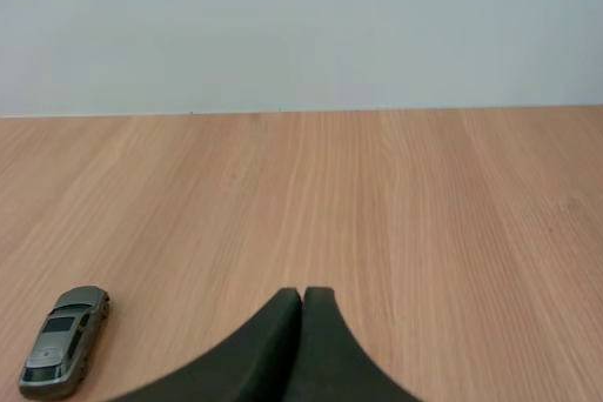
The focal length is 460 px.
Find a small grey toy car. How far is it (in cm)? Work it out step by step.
Location: (53, 372)
Edges: (43, 399), (88, 285)
Size in pixels = sqrt((88 - 43)**2 + (399 - 285)**2) = 123 px
Actual size ~ 6.5 cm
Depth = focal length * actual size / size in pixels = 460 * 6.5 / 123 = 24.3 cm
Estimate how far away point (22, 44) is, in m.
0.45
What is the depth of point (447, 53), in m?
0.45
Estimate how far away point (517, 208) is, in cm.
34.5
